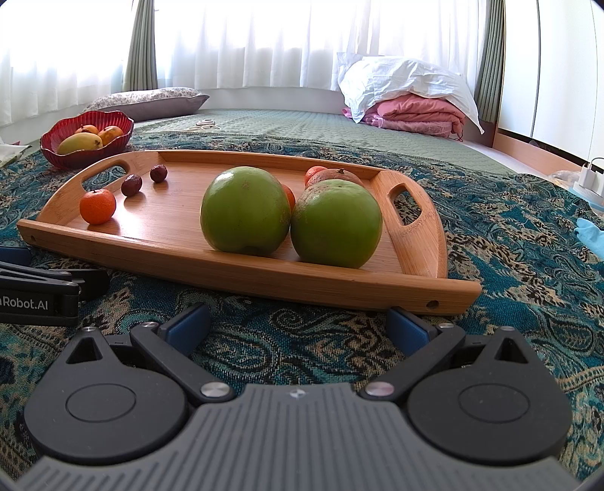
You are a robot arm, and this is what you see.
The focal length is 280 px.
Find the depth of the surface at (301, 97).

1.54 m

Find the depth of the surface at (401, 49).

1.33 m

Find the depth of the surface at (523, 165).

0.93 m

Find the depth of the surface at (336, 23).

1.28 m

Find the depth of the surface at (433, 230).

0.19 m

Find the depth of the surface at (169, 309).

0.15 m

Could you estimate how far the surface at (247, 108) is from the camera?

1.59 m

